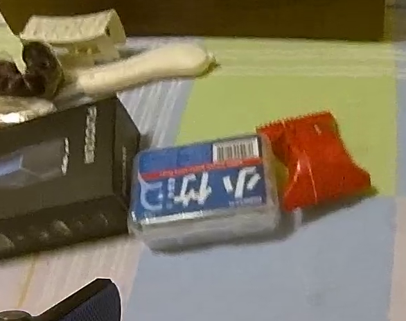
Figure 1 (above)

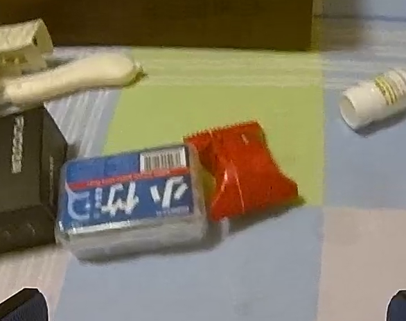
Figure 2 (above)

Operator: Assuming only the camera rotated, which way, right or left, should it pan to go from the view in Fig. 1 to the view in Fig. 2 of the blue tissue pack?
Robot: right
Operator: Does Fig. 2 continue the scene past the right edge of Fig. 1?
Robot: yes
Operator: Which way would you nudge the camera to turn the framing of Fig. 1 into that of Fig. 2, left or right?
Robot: right
